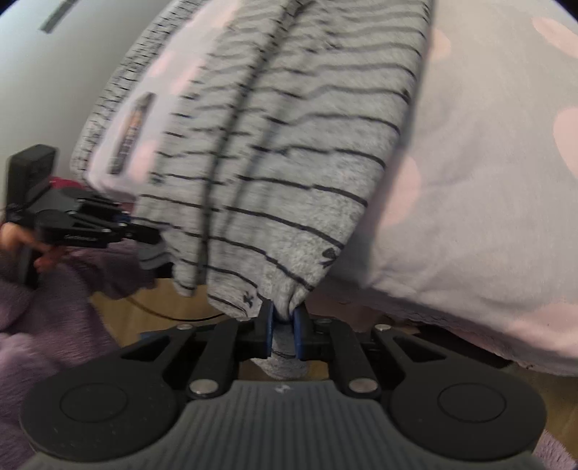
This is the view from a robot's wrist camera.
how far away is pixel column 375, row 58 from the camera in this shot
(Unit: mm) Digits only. 169
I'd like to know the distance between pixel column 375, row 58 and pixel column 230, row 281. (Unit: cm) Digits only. 21.8
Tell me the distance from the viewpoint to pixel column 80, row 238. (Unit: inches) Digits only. 8.7
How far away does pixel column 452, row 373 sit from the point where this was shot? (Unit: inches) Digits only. 2.2
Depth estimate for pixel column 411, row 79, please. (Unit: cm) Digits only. 15.1
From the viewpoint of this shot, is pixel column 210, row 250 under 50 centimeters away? Yes.
